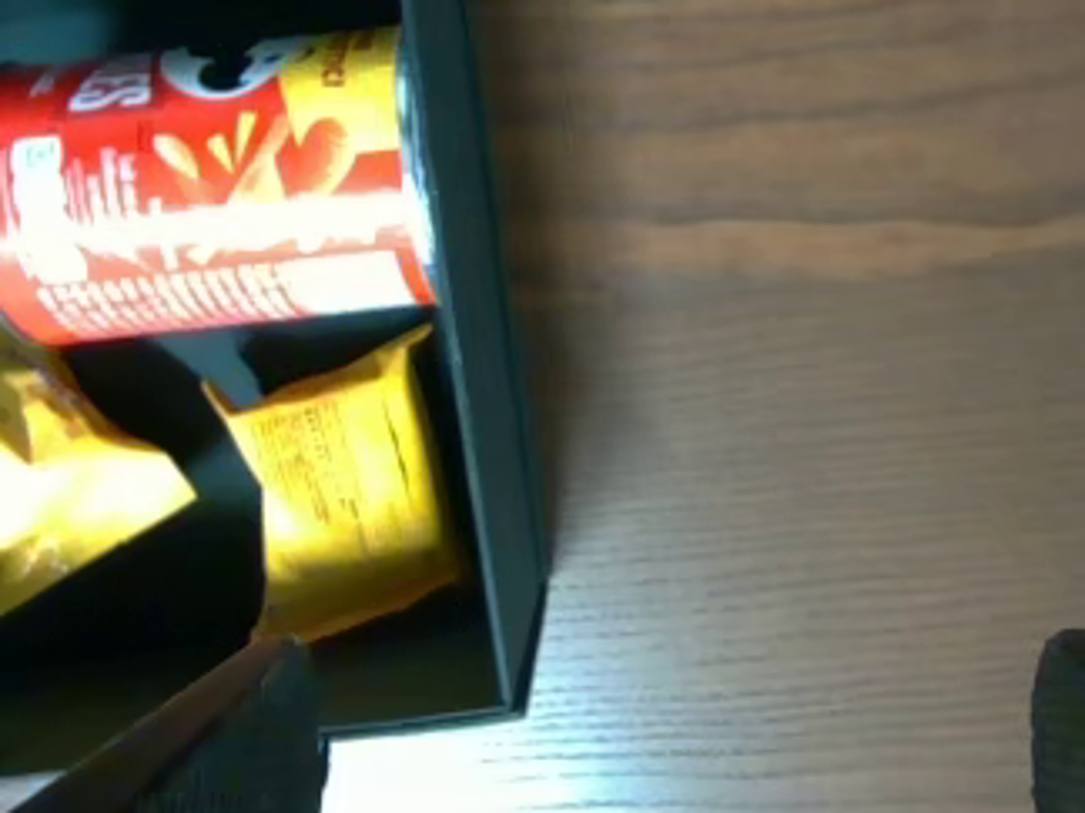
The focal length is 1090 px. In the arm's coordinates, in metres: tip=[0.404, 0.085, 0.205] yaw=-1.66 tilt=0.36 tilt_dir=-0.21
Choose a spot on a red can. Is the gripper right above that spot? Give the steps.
Red can: pixel (182, 185)
Spot straight below the gripper: (631, 385)
Offset right in the image ≈ -0.097 m
Offset up in the image ≈ 0.053 m
Image right, in the arm's axes = (cos(yaw), sin(yaw)) = (cos(-1.66), sin(-1.66)) = (-0.089, -0.996)
Image up, in the arm's axes = (-sin(yaw), cos(yaw)) = (0.996, -0.089)
Move = offset right × image right + offset up × image up = -0.097 × (-0.089, -0.996) + 0.053 × (0.996, -0.089) = (0.061, 0.092) m
New position = tip + move = (0.404, 0.085) + (0.061, 0.092) = (0.465, 0.177) m
Distance to move = √(0.061² + 0.092²) = 0.110 m
Lined up (within 0.02 m)? 0.110 ≥ 0.02, so no
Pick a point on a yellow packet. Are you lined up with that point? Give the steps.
Yellow packet: pixel (48, 486)
Spot straight below the gripper: (631, 385)
Offset right in the image ≈ -0.145 m
Offset up in the image ≈ -0.020 m
Image right, in the arm's axes = (cos(yaw), sin(yaw)) = (cos(-1.66), sin(-1.66)) = (-0.089, -0.996)
Image up, in the arm's axes = (-sin(yaw), cos(yaw)) = (0.996, -0.089)
Move = offset right × image right + offset up × image up = -0.145 × (-0.089, -0.996) + (-0.020) × (0.996, -0.089) = (-0.007, 0.146) m
New position = tip + move = (0.404, 0.085) + (-0.007, 0.146) = (0.397, 0.231) m
Distance to move = √((-0.007)² + 0.146²) = 0.146 m
Lined up (within 0.02 m)? 0.146 ≥ 0.02, so no
